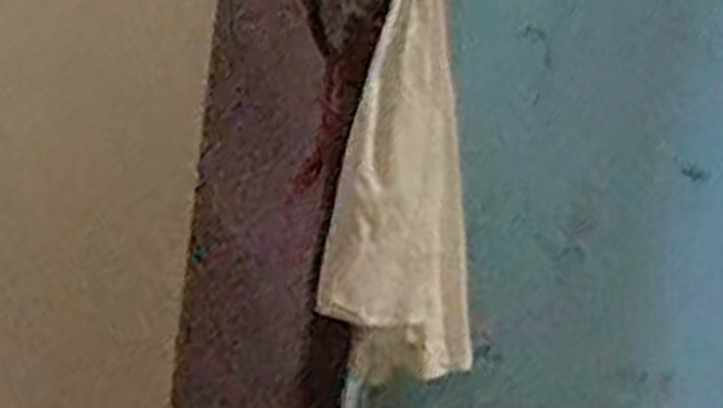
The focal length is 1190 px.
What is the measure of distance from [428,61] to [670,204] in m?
0.498

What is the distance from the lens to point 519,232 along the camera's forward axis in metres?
1.451

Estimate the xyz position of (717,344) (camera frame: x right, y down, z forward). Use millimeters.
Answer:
(385, 152, 1277)

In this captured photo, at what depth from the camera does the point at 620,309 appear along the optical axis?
136.5 centimetres

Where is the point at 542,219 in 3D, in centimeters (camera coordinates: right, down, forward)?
(21.6, 1.9, 141.8)

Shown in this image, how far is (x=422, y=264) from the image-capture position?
0.903 metres

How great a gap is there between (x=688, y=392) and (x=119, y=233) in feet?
2.975

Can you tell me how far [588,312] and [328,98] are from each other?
0.615 meters

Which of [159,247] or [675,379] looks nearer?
[159,247]

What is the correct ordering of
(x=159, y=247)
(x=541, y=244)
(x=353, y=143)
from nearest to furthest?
(x=159, y=247) → (x=353, y=143) → (x=541, y=244)

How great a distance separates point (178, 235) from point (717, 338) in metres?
0.836

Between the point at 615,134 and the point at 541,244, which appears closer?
the point at 615,134

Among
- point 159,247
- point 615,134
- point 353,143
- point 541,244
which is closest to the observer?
point 159,247

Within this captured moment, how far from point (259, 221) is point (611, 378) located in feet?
2.106

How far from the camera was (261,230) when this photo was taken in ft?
3.041

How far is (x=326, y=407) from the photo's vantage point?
0.930 meters

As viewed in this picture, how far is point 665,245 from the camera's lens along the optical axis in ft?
4.231

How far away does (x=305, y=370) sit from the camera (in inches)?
36.22

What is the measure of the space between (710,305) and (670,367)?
4.22 inches

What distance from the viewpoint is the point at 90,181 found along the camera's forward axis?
0.609 metres

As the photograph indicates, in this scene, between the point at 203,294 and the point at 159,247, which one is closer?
the point at 159,247

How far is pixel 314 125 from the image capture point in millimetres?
913

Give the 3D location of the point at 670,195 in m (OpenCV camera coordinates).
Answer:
(0.334, -0.009, 1.278)
